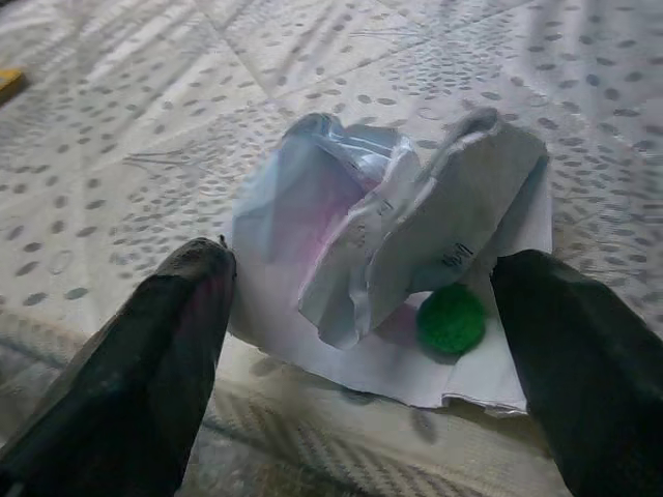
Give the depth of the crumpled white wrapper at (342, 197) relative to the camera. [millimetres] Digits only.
106
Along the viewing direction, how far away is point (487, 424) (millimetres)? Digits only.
89
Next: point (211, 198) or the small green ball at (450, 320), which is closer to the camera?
small green ball at (450, 320)
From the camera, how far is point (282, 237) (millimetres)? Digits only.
104
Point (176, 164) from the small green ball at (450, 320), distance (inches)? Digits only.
5.1
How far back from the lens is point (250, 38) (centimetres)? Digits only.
23.3
